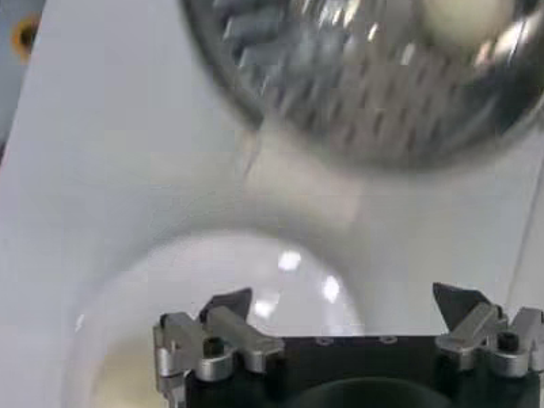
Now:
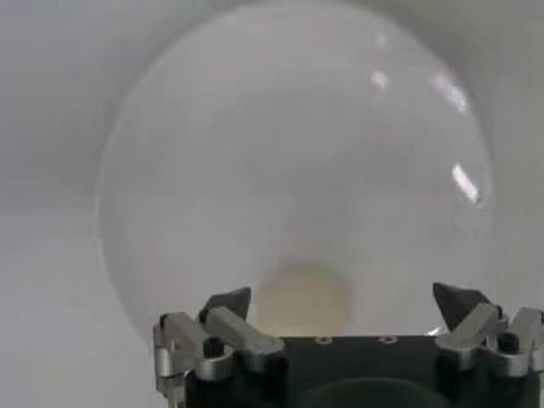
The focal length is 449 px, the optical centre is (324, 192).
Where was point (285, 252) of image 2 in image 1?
hidden
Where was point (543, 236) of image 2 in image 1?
hidden
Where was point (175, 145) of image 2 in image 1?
[124, 328]
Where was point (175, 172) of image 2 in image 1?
[122, 347]
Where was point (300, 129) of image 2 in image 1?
hidden
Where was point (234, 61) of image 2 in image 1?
[173, 271]
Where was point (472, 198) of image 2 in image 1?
hidden
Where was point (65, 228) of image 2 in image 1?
[35, 384]
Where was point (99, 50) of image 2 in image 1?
[76, 258]
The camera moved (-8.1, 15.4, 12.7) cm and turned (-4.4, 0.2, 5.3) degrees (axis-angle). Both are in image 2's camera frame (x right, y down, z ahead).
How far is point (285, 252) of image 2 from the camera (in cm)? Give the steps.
In image 1: hidden, so can't triangulate
Depth ~ 36.5 cm
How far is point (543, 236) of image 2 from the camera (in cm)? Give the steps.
In image 1: hidden, so can't triangulate
Depth ~ 43.9 cm
